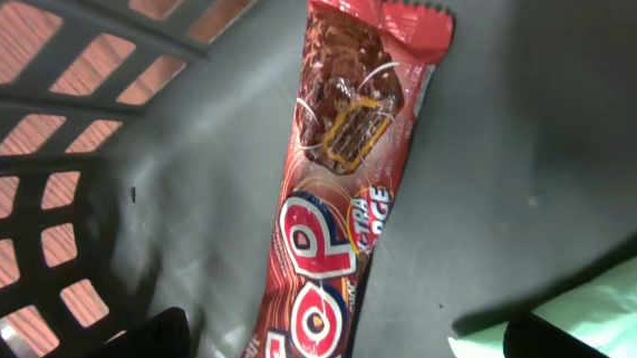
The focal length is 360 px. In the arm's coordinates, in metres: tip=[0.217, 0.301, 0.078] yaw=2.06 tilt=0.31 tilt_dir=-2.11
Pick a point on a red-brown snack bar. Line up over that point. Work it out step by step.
Red-brown snack bar: pixel (377, 40)
Going straight down, the gripper lands at: (360, 271)
Error right in the picture ≈ 0.004 m
Error up in the picture ≈ 0.082 m
Picture right, in the arm's axes = (cos(yaw), sin(yaw)) = (cos(2.06), sin(2.06)) = (-0.470, 0.883)
Picture up, in the arm's axes = (-sin(yaw), cos(yaw)) = (-0.883, -0.470)
Move = error right × picture right + error up × picture up = 0.004 × (-0.470, 0.883) + 0.082 × (-0.883, -0.470) = (-0.074, -0.035) m
Goal = tip + move = (0.217, 0.301) + (-0.074, -0.035) = (0.143, 0.266) m
Length of the move = √((-0.074)² + (-0.035)²) = 0.082 m
Lined up before the move (within 0.02 m)? 0.082 ≥ 0.02, so no
